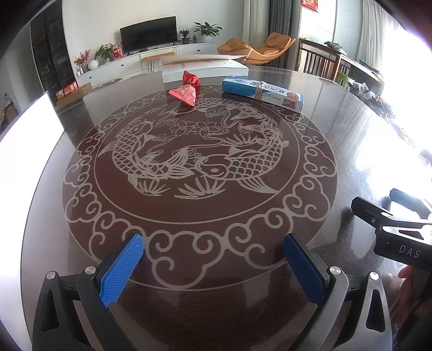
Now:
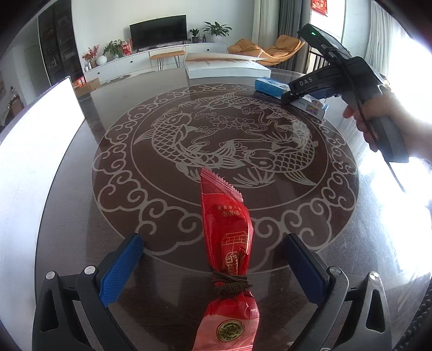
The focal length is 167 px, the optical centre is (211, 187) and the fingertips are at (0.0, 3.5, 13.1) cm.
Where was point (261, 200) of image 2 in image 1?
[206, 212]
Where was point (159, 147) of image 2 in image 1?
[117, 158]
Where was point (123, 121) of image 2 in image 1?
[93, 133]
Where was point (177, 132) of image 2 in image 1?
[136, 142]
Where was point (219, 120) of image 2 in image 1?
[178, 126]
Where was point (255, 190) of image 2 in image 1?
[200, 201]
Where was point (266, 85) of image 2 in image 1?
[235, 85]
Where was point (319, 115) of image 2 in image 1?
[297, 108]
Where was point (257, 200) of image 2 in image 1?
[201, 212]
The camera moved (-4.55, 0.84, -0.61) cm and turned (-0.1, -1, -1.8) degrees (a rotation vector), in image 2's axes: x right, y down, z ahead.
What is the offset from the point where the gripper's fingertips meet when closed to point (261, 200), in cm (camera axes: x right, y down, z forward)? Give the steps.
In image 1: (206, 212)
Lens distortion: small
Without the rotation = (206, 212) rotated by (0.1, 1, 1.8) degrees = (208, 212)
Parallax in x = 208 - 261 = -53 px
Pixels from centre = 208 - 211 = -3 px
Depth = (focal length × move right - pixels from centre × move ahead) / parallax = (167 × (-4.55) - (-3) × (-0.61)) / (-53) = (-759.85 - 1.83) / (-53) = -761.68 / (-53) = 14.4 cm
Right of the camera ≈ 4.5 cm
Down from the camera ≈ 1.2 cm
Offset = (right, down, depth) - fingertips = (4.5, 1.2, 14.4) - (0.0, 3.5, 13.1) = (4.5, -2.3, 1.3) cm
Between the fingers? no
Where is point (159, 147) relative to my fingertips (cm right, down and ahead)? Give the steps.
In image 1: (117, 158)
Lens distortion: too large to triangulate
Estimated depth ≈ 17.7 cm
Right of the camera ≈ -5.8 cm
Down from the camera ≈ -4.6 cm
Offset = (right, down, depth) - fingertips = (-5.8, -4.6, 17.7) - (0.0, 3.5, 13.1) = (-5.8, -8.1, 4.6) cm
Between the fingers? no
